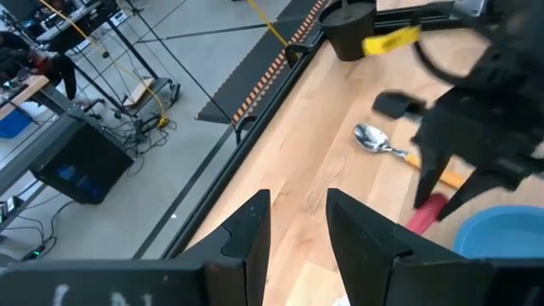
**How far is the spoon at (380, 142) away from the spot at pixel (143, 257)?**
It's about 171.2cm.

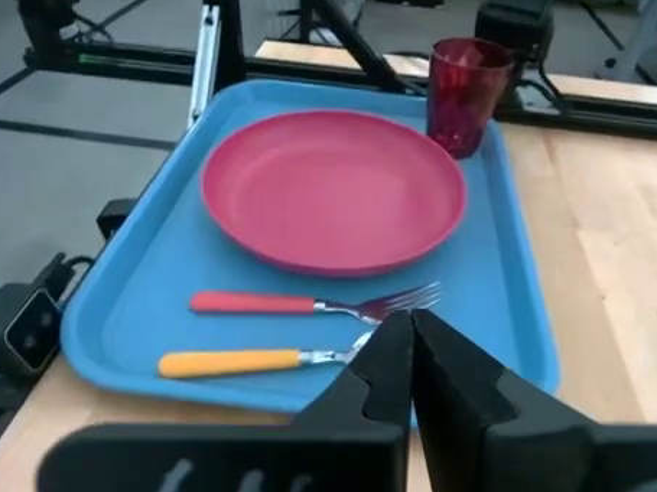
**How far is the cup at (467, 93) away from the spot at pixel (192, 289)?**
It's about 32.9cm.

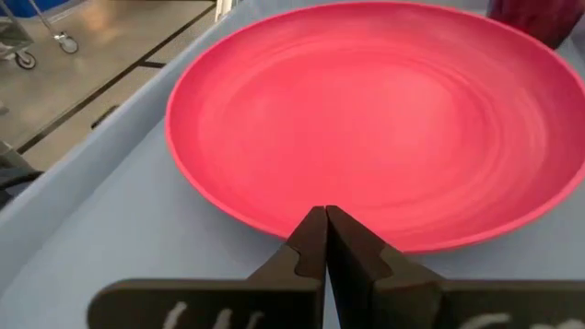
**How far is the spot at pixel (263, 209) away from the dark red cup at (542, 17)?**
It's about 26.6cm.

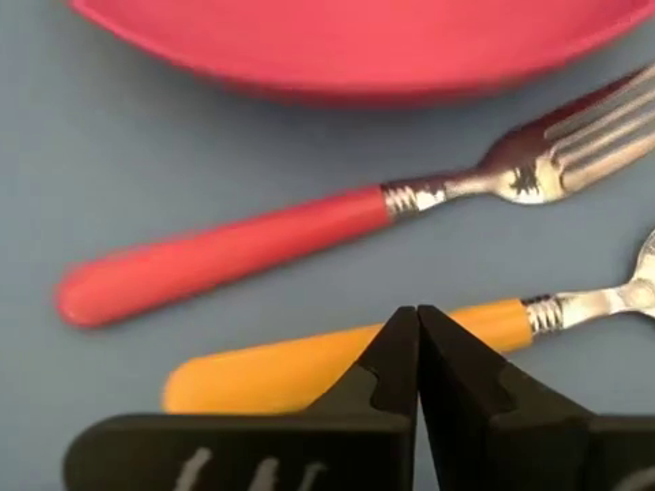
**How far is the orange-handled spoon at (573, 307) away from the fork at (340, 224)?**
It's about 6.7cm.

